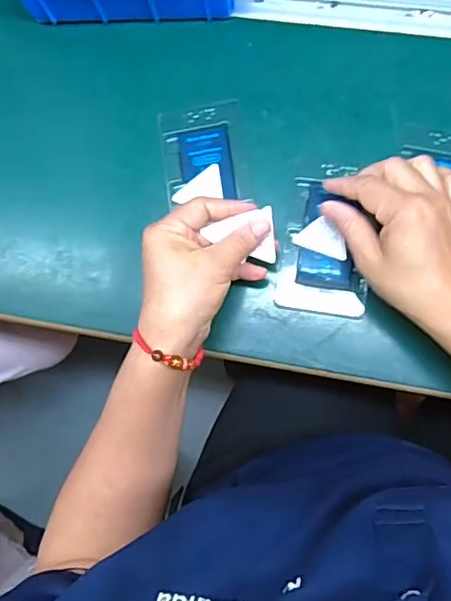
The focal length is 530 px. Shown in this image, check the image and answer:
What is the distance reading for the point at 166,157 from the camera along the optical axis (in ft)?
1.51

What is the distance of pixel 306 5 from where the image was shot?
0.47 metres

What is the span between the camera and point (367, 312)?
0.43 m

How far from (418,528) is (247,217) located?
22.4 centimetres

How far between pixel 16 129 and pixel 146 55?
13.9cm

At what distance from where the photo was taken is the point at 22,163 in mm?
481

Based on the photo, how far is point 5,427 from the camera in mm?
1203

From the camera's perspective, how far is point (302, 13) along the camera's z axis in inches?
18.52

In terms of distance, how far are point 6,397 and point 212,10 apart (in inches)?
39.23

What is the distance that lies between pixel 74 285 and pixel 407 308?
275 millimetres

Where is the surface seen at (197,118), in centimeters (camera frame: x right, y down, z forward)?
(-2.4, -15.7, 45.3)

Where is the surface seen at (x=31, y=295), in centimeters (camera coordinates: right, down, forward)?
(-17.2, -0.4, 47.0)

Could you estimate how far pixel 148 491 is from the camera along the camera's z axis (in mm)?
397

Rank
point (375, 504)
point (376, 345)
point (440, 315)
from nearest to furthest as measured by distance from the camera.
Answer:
point (375, 504) → point (440, 315) → point (376, 345)

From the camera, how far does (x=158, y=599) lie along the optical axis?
25.7 centimetres

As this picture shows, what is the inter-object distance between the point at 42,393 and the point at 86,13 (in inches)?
37.45

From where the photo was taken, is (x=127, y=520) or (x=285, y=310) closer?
(x=127, y=520)

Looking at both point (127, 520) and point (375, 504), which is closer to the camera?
point (375, 504)

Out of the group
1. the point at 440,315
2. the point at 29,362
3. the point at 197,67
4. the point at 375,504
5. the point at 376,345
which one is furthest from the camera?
the point at 29,362

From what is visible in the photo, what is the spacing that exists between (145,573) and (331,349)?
22.9cm

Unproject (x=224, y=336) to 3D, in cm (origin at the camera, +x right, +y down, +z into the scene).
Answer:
(-0.1, 3.0, 44.3)

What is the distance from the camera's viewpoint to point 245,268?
409 mm

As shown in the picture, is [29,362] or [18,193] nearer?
[18,193]
